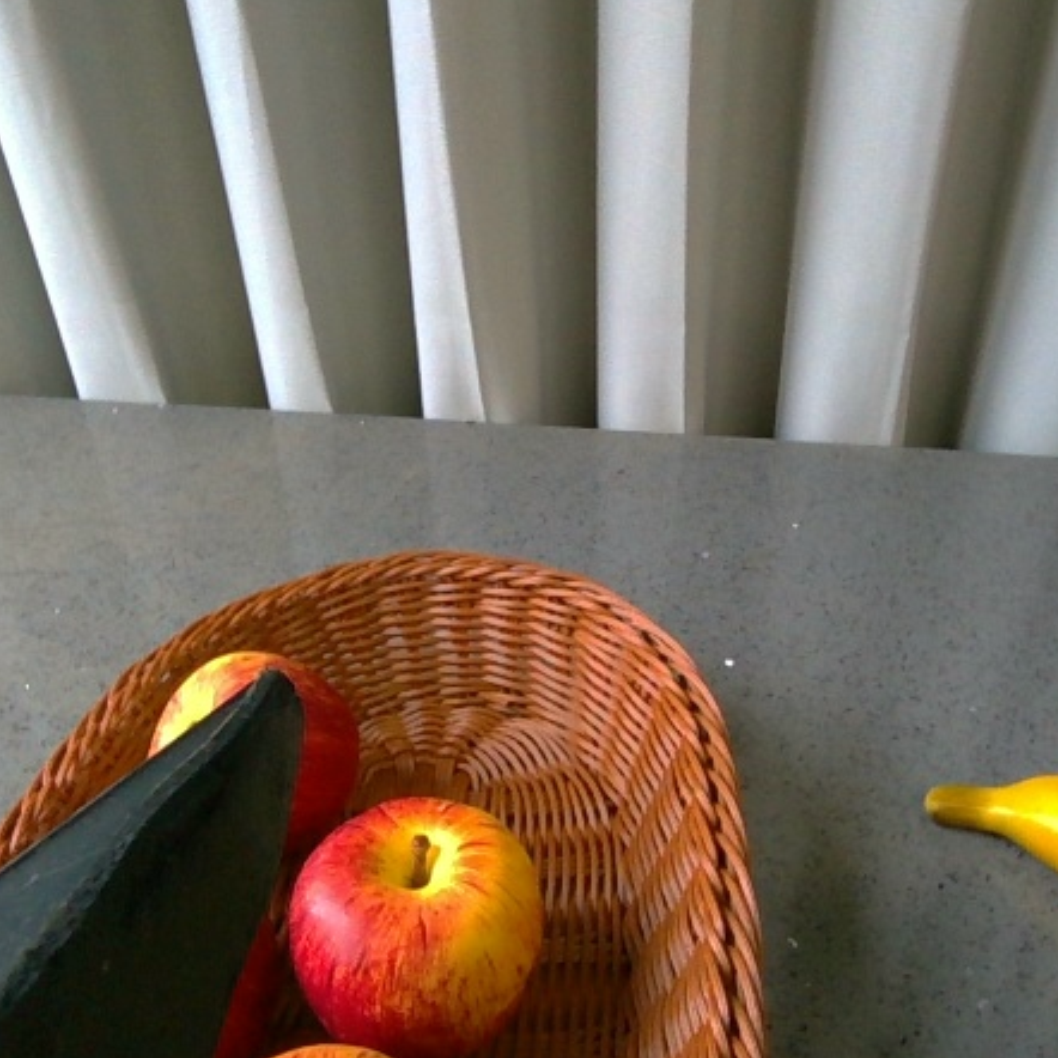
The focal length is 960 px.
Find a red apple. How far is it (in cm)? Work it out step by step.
Pixel: (415, 903)
Edge pixels: (292, 890), (535, 963)
Apparent size = √((535 − 292)² + (963 − 890)²) = 254 px
Real size ≈ 7.2 cm
Depth = focal length × real size ÷ apparent size = 960 × 7.2 ÷ 254 = 27.2 cm
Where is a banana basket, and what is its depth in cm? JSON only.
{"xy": [511, 688], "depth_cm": 42.3}
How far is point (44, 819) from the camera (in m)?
0.310
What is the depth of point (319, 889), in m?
0.264
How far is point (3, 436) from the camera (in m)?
0.693
